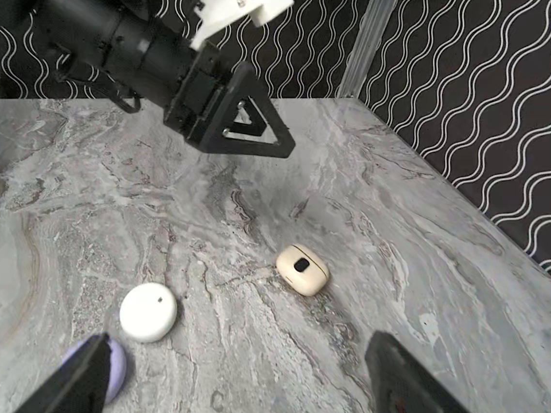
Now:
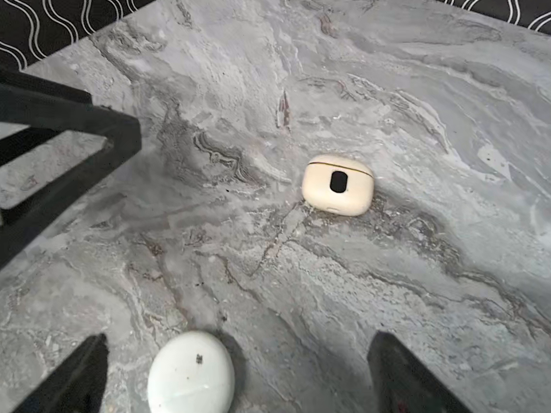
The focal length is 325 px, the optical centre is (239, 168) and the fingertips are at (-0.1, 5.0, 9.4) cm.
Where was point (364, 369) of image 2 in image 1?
[248, 379]
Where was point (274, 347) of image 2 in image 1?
[203, 330]
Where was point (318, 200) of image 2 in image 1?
[282, 269]
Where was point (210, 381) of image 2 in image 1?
[159, 315]
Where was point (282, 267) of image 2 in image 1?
[237, 294]
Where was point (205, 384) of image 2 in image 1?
[156, 314]
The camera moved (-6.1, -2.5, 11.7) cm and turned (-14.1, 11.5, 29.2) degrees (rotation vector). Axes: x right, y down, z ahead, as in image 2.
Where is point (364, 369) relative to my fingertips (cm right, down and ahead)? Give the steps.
Same point in image 1: (248, 379)
Lens distortion: small, but non-square pixels can throw off triangulation
Depth by eye ≈ 19.4 cm
Right of the camera ≈ 7.6 cm
Down from the camera ≈ 11.3 cm
Offset = (right, down, depth) - fingertips = (7.6, 11.3, 19.4) - (-0.1, 5.0, 9.4) = (7.7, 6.3, 10.0) cm
Between the fingers? no
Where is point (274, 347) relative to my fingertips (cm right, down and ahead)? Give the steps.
Same point in image 1: (203, 330)
Lens distortion: small
With the camera's turn undone = (203, 330) rotated by (14.1, -11.5, -29.2) degrees = (204, 257)
Shift in y = 257 - 347 = -90 px
Pixels from centre = 257 - 168 = 89 px
Depth = (focal length * move down - pixels from centre * move ahead) / shift = (325 * (-2.5) - 89 * 11.7) / (-90) = (-812.5 - 1041.3) / (-90) = -1853.8 / (-90) = 20.6 cm
Right of the camera ≈ 2.3 cm
Down from the camera ≈ 10.7 cm
Offset = (right, down, depth) - fingertips = (2.3, 10.7, 20.6) - (-0.1, 5.0, 9.4) = (2.4, 5.7, 11.2) cm
Between the fingers? no
